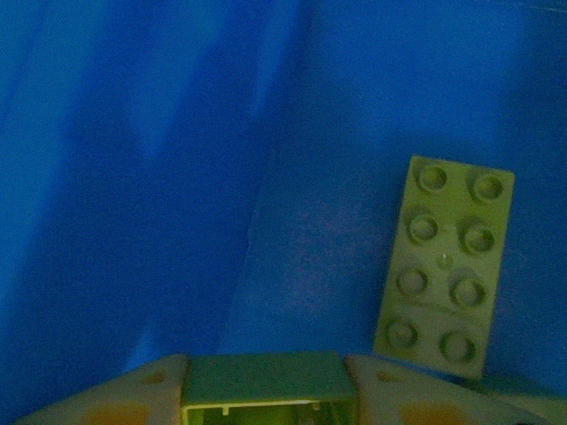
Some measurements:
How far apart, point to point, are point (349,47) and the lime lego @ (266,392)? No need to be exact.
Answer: 13 cm
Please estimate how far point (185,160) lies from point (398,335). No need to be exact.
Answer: 8 cm
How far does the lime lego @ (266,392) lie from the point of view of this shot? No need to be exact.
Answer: 8 cm
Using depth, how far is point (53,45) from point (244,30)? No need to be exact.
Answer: 7 cm
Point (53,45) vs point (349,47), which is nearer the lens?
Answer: point (53,45)
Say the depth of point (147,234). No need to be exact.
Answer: 9 cm
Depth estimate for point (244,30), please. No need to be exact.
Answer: 12 cm
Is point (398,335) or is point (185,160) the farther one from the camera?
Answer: point (398,335)
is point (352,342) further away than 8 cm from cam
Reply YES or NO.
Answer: YES
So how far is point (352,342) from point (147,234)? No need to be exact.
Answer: 9 cm
